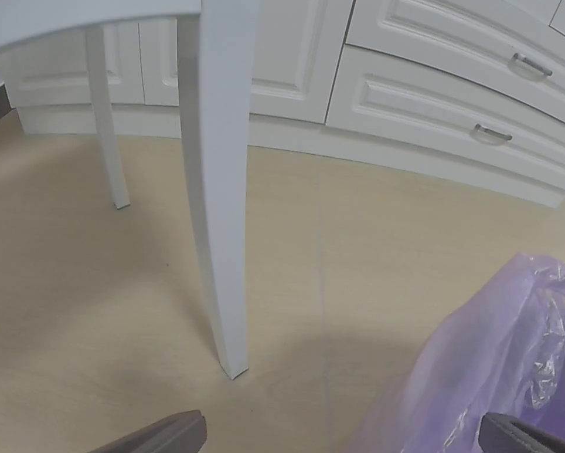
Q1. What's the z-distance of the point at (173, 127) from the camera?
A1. The camera sees the point at (173, 127) at a depth of 0.697 metres.

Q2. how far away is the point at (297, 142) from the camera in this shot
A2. The point at (297, 142) is at a depth of 0.712 metres.

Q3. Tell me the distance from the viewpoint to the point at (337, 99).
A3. The depth of the point at (337, 99) is 0.620 metres.

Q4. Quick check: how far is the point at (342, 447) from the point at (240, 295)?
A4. The Euclidean distance from the point at (342, 447) to the point at (240, 295) measures 0.219 metres.

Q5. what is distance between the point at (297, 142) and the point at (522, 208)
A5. Straight-line distance, the point at (297, 142) to the point at (522, 208): 0.655 metres.

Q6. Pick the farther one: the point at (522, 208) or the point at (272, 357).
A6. Depth comparison of the point at (522, 208) and the point at (272, 357): the farther is the point at (522, 208).

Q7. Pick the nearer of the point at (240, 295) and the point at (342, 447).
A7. Out of the point at (240, 295) and the point at (342, 447), closest to the camera is the point at (240, 295).

